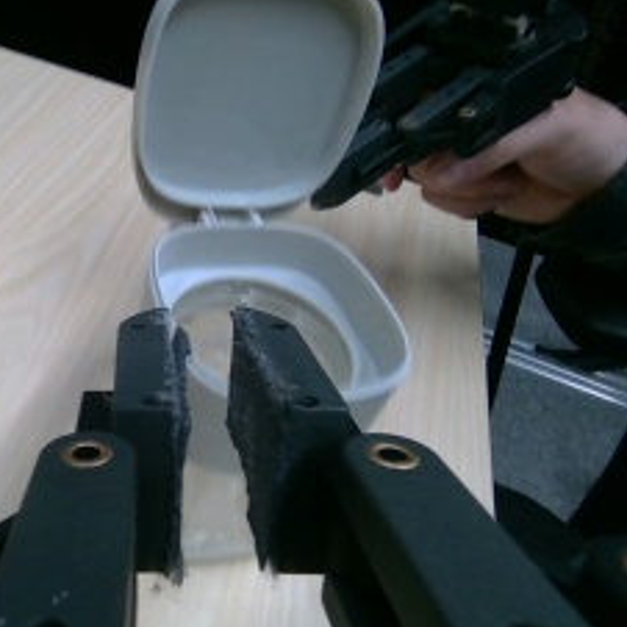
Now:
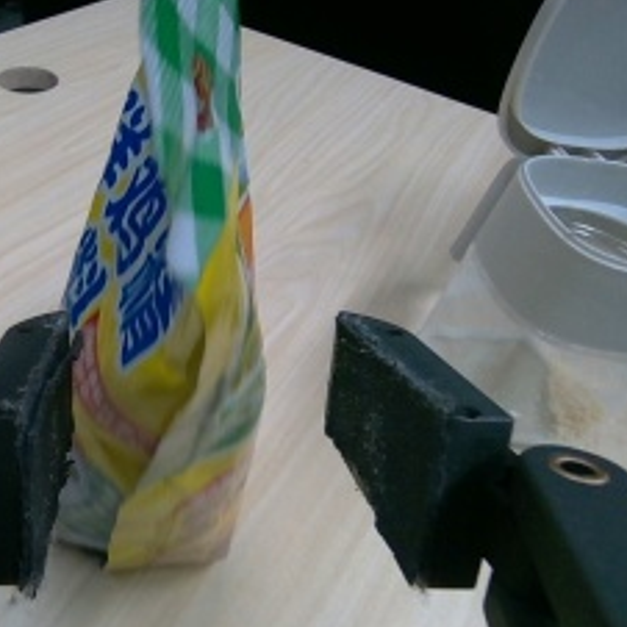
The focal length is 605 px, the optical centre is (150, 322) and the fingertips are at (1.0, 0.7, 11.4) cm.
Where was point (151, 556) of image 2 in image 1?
out of view
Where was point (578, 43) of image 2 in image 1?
[195, 89]
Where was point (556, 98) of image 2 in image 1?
[191, 154]
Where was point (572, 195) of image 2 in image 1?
[234, 262]
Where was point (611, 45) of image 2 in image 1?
[235, 90]
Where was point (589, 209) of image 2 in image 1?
[253, 277]
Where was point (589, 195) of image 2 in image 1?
[251, 260]
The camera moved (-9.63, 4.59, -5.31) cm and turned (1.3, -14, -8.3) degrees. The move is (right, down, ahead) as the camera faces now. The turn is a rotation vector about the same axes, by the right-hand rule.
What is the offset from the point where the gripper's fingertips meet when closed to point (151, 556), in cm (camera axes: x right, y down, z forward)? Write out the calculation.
Same point in image 1: out of view, so can't triangulate
Depth by eye ≈ 18.3 cm
Right of the camera = (x - centre x) * depth / focal length = (151 - 150) * 18.3 / 605 = 0.0 cm
Down from the camera = (y - centre y) * depth / focal length = (556 - 322) * 18.3 / 605 = 7.1 cm
Offset = (right, down, depth) - fingertips = (0.0, 7.1, 18.3) - (1.0, 0.7, 11.4) = (-1.0, 6.4, 6.9) cm
Between the fingers? no
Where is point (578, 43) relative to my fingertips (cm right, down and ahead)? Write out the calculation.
Same point in image 1: (195, 89)
Lens distortion: small
Corrected for the turn = (195, 89) rotated by (-1.3, 14, 8.3) degrees = (383, 112)
Parallax in x = 383 - 578 = -195 px
Pixels from centre = 383 - 150 = 233 px
Depth = (focal length * move right - pixels from centre * move ahead) / parallax = (605 * (-9.63) - 233 * (-5.31)) / (-195) = (-5826.15 - (-1237.23)) / (-195) = -4588.92 / (-195) = 23.5 cm
Right of the camera ≈ 16.8 cm
Down from the camera ≈ -11.0 cm
Offset = (right, down, depth) - fingertips = (16.8, -11.0, 23.5) - (1.0, 0.7, 11.4) = (15.8, -11.7, 12.1) cm
Between the fingers? no
